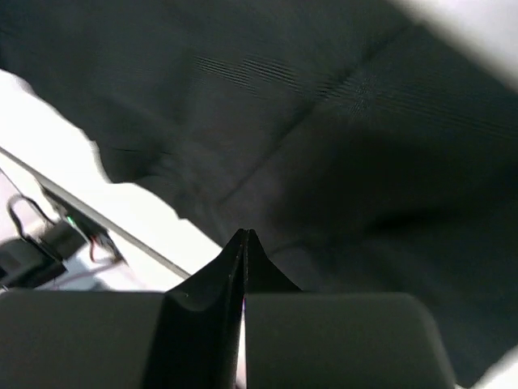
Seen from the wrist camera, the dark fabric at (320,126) is offset from the fingertips by 3 centimetres to the right.
The fingertips would come level with the dark fabric after a forward move of 2 centimetres.
